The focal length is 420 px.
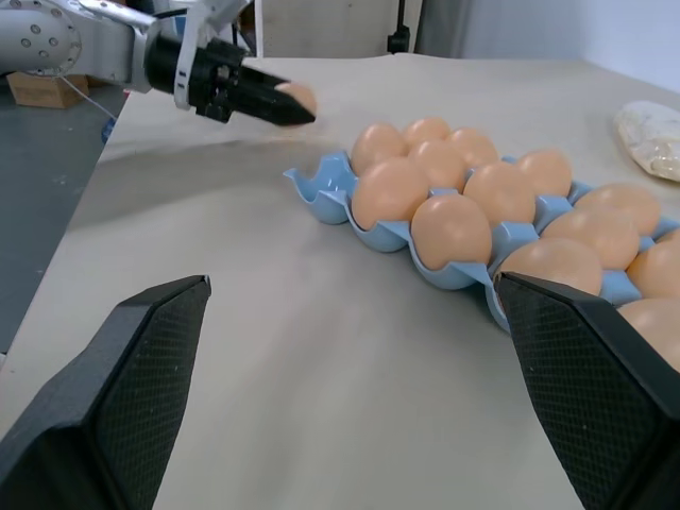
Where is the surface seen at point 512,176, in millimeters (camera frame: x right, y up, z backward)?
(105, 45, -246)

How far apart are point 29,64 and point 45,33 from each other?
0.027 metres

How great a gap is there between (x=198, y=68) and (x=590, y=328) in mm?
329

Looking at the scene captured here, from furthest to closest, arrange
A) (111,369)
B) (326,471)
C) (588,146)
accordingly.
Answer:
(588,146)
(326,471)
(111,369)

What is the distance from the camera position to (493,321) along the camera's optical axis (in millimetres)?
220

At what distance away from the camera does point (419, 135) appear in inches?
12.61

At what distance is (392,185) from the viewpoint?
237 millimetres

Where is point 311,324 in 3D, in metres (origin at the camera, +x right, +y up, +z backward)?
(-0.011, -0.036, -0.213)

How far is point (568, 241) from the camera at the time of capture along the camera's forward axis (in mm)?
206

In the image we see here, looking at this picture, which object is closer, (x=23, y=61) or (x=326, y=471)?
(x=326, y=471)

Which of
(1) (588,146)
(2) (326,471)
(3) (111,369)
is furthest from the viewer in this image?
(1) (588,146)

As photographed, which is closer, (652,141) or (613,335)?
(613,335)

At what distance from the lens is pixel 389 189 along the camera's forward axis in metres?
0.237

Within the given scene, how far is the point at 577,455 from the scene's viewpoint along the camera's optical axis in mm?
71

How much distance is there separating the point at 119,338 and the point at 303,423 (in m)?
0.119

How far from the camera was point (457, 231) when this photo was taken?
0.693 feet

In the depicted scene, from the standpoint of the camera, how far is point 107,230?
0.265 meters

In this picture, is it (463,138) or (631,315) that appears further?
(463,138)

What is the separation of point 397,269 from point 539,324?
0.167m

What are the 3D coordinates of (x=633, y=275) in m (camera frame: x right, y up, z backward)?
(0.155, -0.011, -0.214)

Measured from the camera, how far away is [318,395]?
0.179 m

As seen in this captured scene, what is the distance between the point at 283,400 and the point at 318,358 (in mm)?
26

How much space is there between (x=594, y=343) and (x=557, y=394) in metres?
0.015
